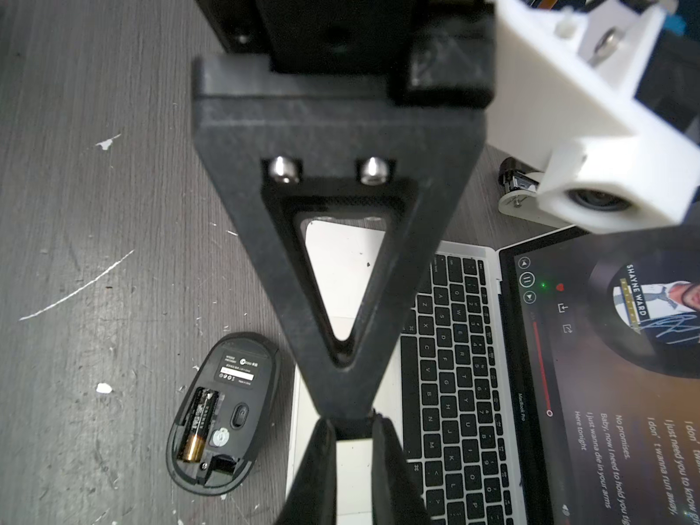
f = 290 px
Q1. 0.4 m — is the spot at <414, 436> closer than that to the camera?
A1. yes

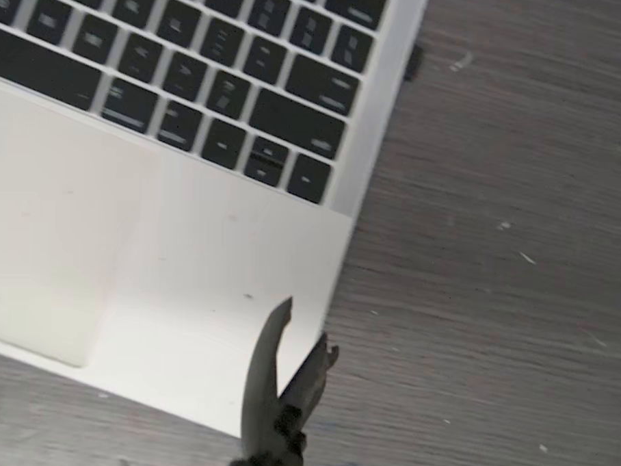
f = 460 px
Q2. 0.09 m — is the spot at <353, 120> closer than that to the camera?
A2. no

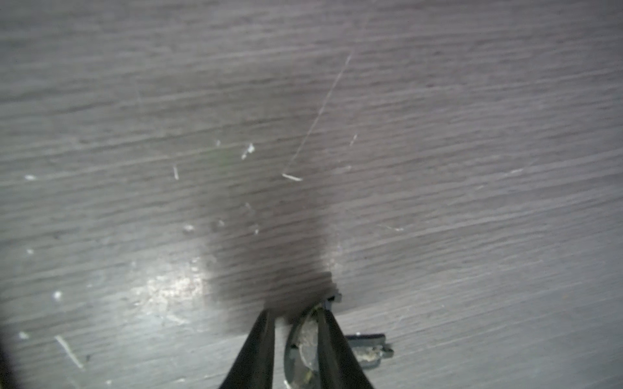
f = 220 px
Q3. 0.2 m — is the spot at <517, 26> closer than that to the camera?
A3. yes

